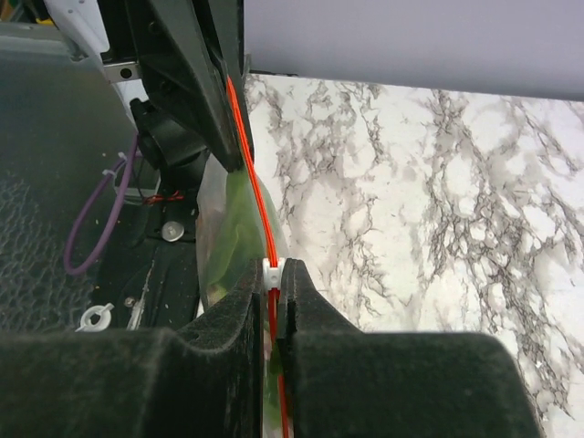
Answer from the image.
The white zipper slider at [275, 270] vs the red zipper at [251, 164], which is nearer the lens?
the white zipper slider
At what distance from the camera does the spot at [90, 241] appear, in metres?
0.457 metres
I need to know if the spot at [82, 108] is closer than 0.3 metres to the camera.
no
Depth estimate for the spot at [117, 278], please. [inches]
17.1 inches
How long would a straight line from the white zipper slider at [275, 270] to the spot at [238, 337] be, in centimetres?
5.9 centimetres
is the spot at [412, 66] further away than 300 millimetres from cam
yes
